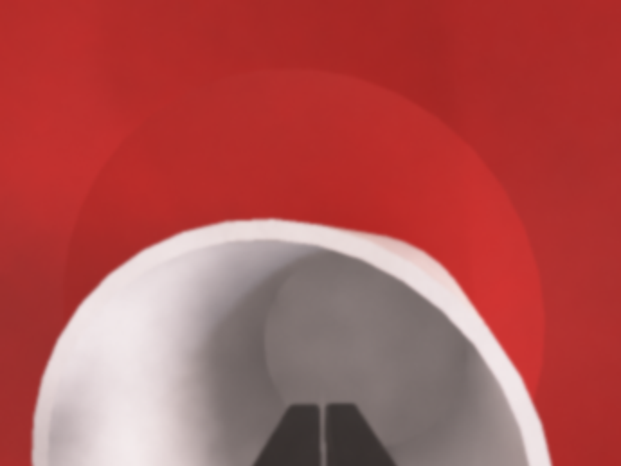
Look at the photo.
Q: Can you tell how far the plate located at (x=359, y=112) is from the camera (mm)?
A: 192 millimeters
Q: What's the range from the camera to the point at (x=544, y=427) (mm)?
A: 188 millimeters
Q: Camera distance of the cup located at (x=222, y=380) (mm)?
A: 181 millimeters
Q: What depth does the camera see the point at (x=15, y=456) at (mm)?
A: 222 millimeters
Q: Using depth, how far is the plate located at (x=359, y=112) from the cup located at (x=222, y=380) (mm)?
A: 78 millimeters
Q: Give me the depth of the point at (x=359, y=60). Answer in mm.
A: 188 millimeters
